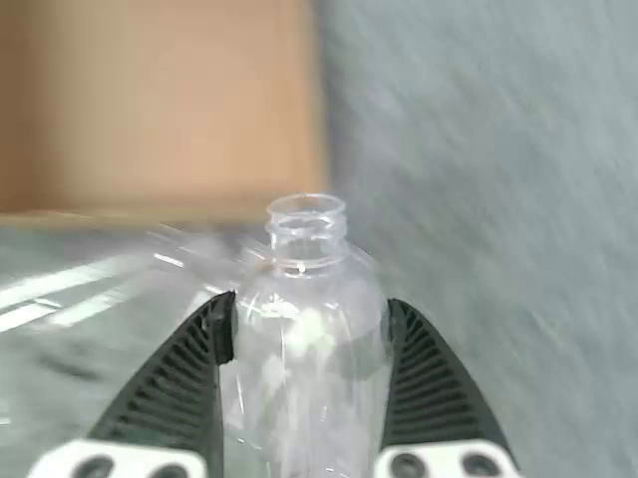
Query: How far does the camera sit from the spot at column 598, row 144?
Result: 29.1 centimetres
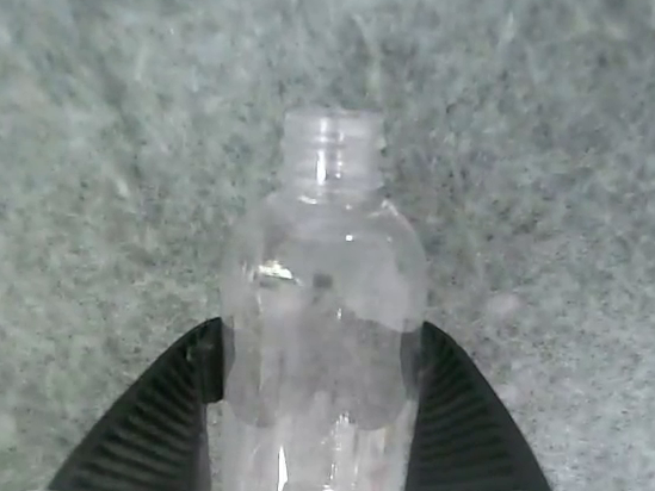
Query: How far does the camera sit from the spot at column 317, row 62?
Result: 11.2 centimetres
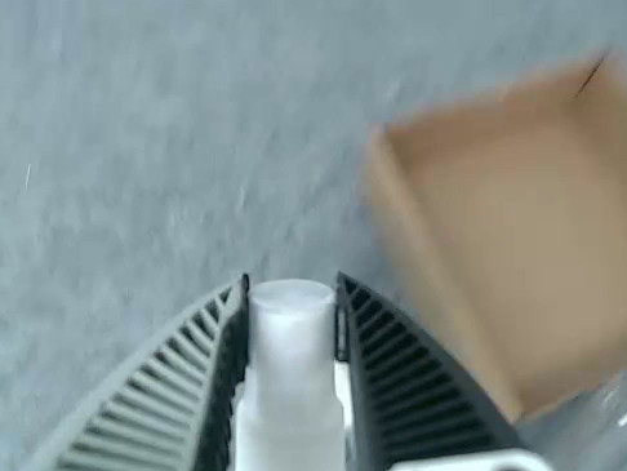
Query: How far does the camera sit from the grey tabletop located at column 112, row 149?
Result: 41.5 centimetres
